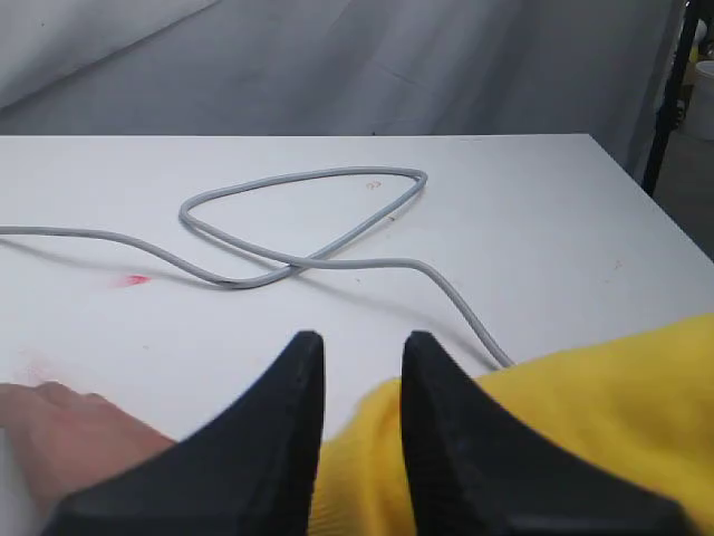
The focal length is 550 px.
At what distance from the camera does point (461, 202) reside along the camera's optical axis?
535mm

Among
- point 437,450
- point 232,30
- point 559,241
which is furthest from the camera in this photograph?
point 232,30

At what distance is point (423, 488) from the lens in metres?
0.09

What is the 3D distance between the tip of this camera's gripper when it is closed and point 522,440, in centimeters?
5.1

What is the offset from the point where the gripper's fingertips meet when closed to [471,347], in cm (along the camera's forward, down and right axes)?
(25.2, 3.7, 7.7)

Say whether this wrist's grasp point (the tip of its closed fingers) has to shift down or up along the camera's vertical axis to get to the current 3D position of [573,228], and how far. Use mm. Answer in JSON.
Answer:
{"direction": "up", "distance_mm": 46}

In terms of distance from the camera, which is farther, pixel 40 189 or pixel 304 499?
pixel 40 189

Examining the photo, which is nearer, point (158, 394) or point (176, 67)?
point (158, 394)

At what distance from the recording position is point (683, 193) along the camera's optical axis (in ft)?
5.87

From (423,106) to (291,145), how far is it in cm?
36.0

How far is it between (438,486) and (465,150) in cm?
58.5

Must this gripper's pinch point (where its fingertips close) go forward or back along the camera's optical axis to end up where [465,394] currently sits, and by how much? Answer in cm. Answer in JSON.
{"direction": "back", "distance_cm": 3.2}

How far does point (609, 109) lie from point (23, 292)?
91.5cm

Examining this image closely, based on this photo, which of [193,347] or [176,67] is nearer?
[193,347]

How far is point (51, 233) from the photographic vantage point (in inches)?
18.23

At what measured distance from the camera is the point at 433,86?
910 mm

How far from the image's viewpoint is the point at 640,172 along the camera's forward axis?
1.04 meters

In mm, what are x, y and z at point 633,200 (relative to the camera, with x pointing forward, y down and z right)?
(539, -41, 269)

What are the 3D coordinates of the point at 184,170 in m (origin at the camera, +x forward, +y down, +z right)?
(0.584, -0.076, -0.181)

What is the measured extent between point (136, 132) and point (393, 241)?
0.62 m

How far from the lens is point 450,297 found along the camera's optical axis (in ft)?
1.23

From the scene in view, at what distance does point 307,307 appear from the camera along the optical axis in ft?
1.32

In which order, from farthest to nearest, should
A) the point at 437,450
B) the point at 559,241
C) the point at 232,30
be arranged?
1. the point at 232,30
2. the point at 559,241
3. the point at 437,450

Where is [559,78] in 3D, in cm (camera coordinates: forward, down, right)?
(92.3, -27.3, 34.0)

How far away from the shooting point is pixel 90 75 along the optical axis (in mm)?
859

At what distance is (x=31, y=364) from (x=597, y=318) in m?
0.38

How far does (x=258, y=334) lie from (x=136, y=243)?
0.14 metres
